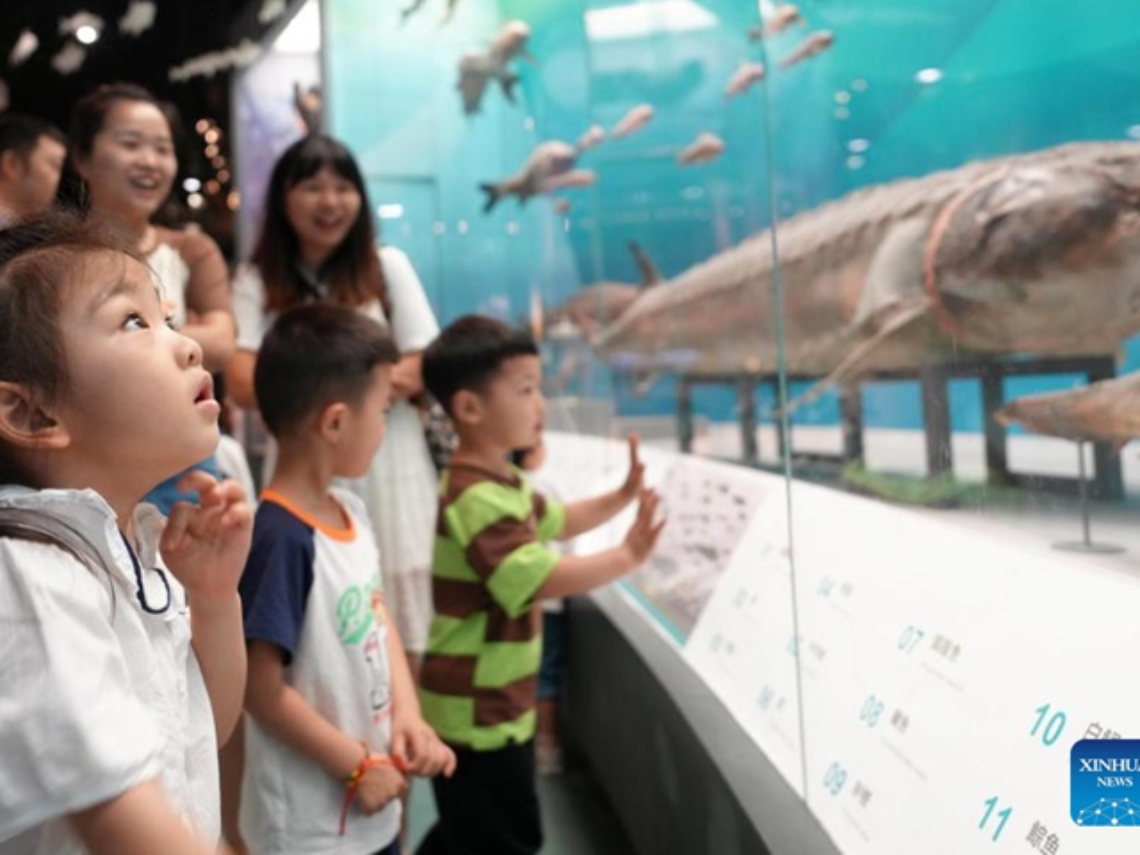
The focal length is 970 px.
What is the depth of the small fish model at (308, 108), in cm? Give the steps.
Endpoints: (306, 86), (309, 135)
Real span ≈ 22.6 cm
Apparent span = sqrt((309 - 306)^2 + (135 - 86)^2) = 49 px
Depth = focal length * real span / apparent span = 970 * 22.6 / 49 = 447.4 cm
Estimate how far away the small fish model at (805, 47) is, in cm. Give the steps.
Endpoints: (776, 65), (833, 35)
Real span ≈ 11.9 cm
Apparent span = sqrt((833 - 776)^2 + (65 - 35)^2) = 64 px
Depth = focal length * real span / apparent span = 970 * 11.9 / 64 = 180.4 cm
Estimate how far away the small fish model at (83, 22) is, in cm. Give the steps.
Endpoints: (59, 22), (103, 23)
Real span ≈ 13.2 cm
Apparent span = sqrt((103 - 59)^2 + (23 - 22)^2) = 44 px
Depth = focal length * real span / apparent span = 970 * 13.2 / 44 = 291.0 cm
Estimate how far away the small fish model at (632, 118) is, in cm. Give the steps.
Endpoints: (613, 136), (652, 105)
Real span ≈ 15.2 cm
Apparent span = sqrt((652 - 613)^2 + (136 - 105)^2) = 50 px
Depth = focal length * real span / apparent span = 970 * 15.2 / 50 = 294.9 cm
